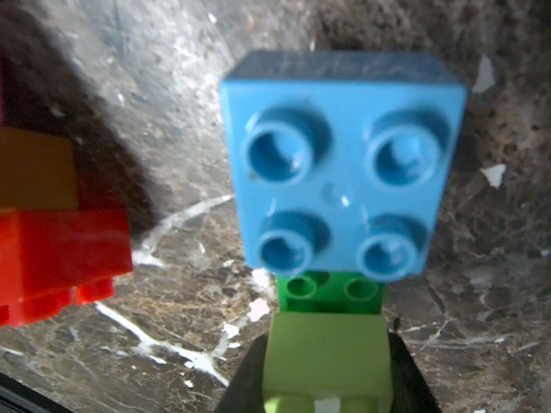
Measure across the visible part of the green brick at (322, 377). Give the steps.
True size ≈ 3.1 cm
Opposite edges: (263, 377), (391, 377)
Size in pixels = 391 − 263 = 128 px
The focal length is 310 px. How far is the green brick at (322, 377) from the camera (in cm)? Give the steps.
Distance from the camera = focal length × true size / size in pixels = 310 × 3.1 / 128 = 7.5 cm
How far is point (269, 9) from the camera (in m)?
0.069
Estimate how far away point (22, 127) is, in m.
0.087
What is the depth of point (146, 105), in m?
0.083
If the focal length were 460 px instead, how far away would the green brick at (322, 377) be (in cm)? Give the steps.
Distance from the camera = focal length × true size / size in pixels = 460 × 3.1 / 128 = 11.1 cm
